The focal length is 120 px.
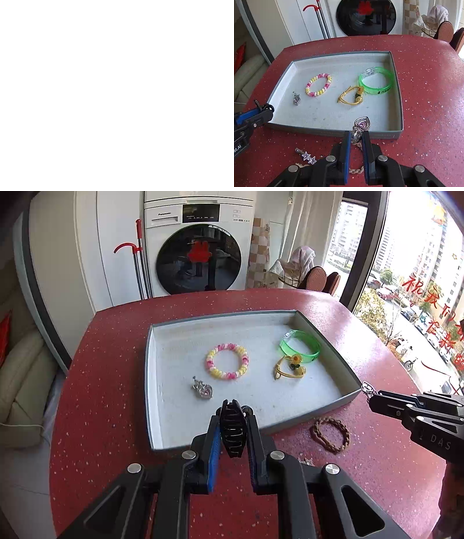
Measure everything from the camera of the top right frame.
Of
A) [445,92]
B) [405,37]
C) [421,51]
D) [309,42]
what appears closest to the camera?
[445,92]

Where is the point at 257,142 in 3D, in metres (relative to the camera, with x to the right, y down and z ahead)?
(-0.231, 0.114, 0.225)

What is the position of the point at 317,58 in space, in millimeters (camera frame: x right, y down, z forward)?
(-91, -99, 333)

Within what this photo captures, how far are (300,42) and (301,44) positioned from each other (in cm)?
51.1

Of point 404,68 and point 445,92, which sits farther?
point 404,68

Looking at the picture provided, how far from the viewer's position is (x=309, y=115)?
24.2cm

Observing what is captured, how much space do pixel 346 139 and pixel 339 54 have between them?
26.4 centimetres

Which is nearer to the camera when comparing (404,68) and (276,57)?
(404,68)

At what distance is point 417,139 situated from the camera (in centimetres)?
17.5

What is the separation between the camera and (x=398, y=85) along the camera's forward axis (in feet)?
0.696

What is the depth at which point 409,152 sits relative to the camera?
0.165m

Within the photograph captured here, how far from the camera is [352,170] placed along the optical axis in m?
0.159

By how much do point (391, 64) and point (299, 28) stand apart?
97.1cm

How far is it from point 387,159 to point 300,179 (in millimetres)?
57

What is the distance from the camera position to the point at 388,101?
0.230 metres

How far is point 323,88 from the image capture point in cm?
27.6

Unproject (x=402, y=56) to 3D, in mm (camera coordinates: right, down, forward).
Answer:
(153, -111, 323)

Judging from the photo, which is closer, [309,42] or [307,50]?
[307,50]

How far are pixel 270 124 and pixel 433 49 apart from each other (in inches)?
20.60

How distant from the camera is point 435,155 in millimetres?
148

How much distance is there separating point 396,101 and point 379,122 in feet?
0.162

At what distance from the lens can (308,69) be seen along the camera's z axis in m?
0.348

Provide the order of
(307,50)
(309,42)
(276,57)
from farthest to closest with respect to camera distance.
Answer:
(276,57), (309,42), (307,50)
